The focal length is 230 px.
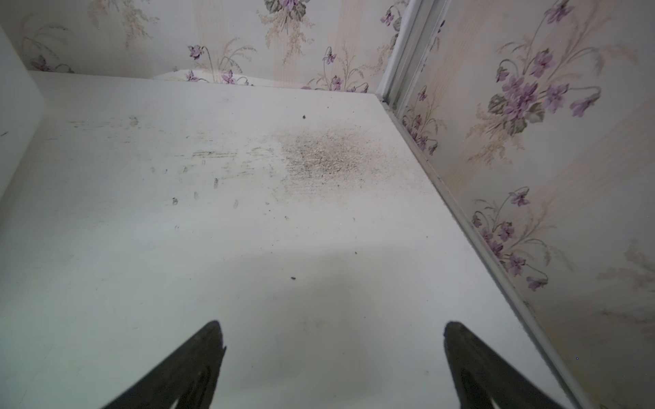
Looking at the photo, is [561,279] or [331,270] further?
[561,279]

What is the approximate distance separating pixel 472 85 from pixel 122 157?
0.434 m

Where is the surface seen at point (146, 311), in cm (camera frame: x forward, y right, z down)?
(16.1, -12.9, 7.1)

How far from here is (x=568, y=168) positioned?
0.229 metres

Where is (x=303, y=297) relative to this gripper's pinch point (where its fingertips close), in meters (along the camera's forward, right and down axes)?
(0.092, -0.022, 0.021)

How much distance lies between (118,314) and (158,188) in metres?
0.109

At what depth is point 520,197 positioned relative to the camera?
0.273 meters

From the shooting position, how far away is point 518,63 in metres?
0.264

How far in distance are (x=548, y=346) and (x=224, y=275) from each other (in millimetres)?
328

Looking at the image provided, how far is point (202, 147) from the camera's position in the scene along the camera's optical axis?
0.873 feet

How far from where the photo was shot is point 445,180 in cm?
37.4

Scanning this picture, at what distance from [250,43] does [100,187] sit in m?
0.292

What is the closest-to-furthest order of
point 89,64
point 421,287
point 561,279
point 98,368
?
point 98,368 < point 421,287 < point 561,279 < point 89,64

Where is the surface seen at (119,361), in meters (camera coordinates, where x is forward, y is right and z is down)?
(0.143, -0.131, 0.092)

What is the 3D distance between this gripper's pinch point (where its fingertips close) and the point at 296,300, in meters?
0.097

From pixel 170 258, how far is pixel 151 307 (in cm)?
3.5

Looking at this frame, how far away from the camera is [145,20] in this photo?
0.319 meters

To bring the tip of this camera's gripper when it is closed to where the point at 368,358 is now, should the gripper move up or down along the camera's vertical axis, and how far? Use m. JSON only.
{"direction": "down", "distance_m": 0.057}

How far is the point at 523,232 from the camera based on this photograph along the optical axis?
272mm

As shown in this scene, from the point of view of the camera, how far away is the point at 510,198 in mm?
283

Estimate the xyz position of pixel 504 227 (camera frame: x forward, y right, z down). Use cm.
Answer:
(29.2, 22.3, 2.9)

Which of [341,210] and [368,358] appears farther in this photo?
[341,210]

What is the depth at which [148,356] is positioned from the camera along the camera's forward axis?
0.483 feet

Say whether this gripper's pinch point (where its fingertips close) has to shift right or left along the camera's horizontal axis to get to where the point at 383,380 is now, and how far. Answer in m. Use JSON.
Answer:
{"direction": "right", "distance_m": 0.038}

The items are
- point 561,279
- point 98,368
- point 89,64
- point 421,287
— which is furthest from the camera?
point 89,64

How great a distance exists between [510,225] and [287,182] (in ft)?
0.911

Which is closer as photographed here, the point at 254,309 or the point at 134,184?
the point at 254,309
